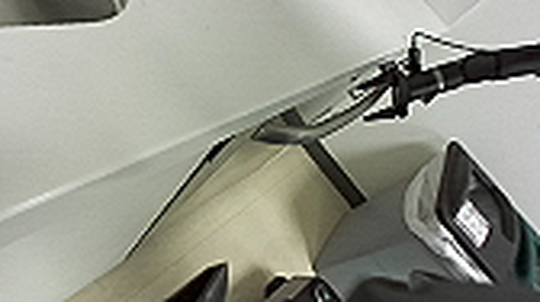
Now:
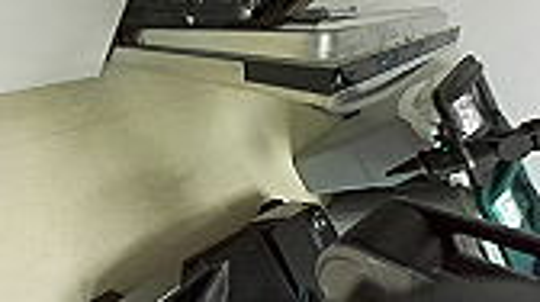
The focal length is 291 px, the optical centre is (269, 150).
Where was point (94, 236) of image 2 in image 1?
out of view
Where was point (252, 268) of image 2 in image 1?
out of view
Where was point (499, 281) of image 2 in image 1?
on the gripper
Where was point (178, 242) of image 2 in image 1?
out of view
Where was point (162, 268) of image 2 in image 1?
out of view
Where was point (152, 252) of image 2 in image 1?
out of view
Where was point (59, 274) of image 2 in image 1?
out of view
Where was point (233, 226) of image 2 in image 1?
out of view
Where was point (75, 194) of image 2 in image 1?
out of view
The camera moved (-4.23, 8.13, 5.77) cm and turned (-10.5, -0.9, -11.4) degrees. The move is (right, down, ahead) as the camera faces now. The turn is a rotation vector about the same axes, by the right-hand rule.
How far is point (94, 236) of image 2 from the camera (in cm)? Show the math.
Match in image 1: out of view, so can't triangulate
Depth ≈ 78.9 cm
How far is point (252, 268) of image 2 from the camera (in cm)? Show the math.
Match in image 1: out of view, so can't triangulate
Depth ≈ 76.5 cm
